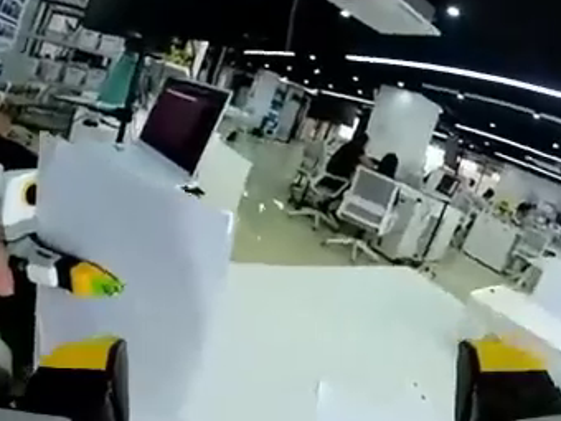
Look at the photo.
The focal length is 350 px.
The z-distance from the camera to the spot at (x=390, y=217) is 327 centimeters.
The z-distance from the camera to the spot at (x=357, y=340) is 67 centimeters.
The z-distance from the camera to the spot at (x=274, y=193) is 499 centimeters.
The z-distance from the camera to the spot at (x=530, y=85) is 326 centimeters.
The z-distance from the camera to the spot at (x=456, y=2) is 257 centimeters.
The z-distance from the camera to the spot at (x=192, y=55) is 322 centimeters.
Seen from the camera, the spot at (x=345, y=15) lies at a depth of 390 centimeters.
